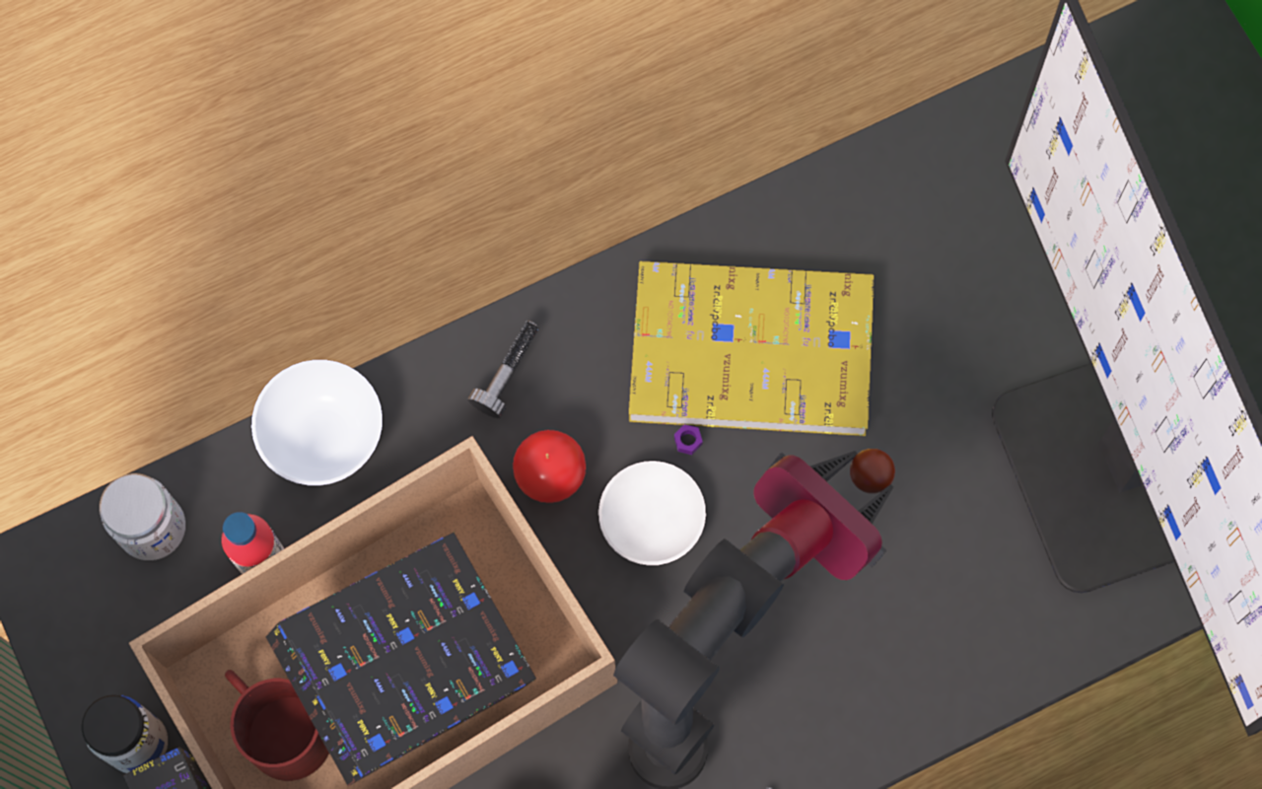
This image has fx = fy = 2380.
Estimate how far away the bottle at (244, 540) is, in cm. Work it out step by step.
Real span: about 4.8 cm
Edge pixels: (226, 553), (267, 525)
Apparent span = sqrt((267 - 226)^2 + (553 - 525)^2) = 50 px
Depth = focal length * real span / apparent span = 2380 * 4.8 / 50 = 228.5 cm
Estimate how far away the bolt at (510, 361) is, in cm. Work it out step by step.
Real span: about 11.0 cm
Edge pixels: (481, 411), (534, 323)
Apparent span = sqrt((534 - 481)^2 + (411 - 323)^2) = 103 px
Depth = focal length * real span / apparent span = 2380 * 11.0 / 103 = 254.2 cm
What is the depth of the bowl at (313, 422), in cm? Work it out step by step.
Real span: about 12.9 cm
Edge pixels: (252, 422), (381, 422)
Apparent span = 381 - 252 = 129 px
Depth = focal length * real span / apparent span = 2380 * 12.9 / 129 = 238.0 cm
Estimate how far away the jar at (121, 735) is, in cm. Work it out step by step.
Real span: about 6.0 cm
Edge pixels: (103, 759), (143, 708)
Apparent span = sqrt((143 - 103)^2 + (759 - 708)^2) = 65 px
Depth = focal length * real span / apparent span = 2380 * 6.0 / 65 = 219.7 cm
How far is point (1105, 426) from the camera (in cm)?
241.4
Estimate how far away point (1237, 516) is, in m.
2.015
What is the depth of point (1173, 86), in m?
2.533
